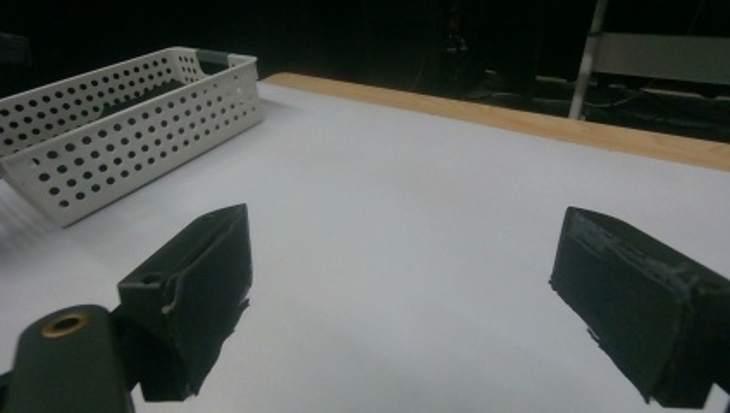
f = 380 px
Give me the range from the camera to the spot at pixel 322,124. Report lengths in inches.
19.2 in
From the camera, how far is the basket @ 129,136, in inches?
15.0 in
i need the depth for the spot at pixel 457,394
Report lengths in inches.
7.8 in
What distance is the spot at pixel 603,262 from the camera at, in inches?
3.0 in
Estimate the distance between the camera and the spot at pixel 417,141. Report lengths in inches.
16.7 in
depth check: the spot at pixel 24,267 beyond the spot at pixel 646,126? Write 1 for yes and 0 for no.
0
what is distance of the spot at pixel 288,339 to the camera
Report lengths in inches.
9.3 in
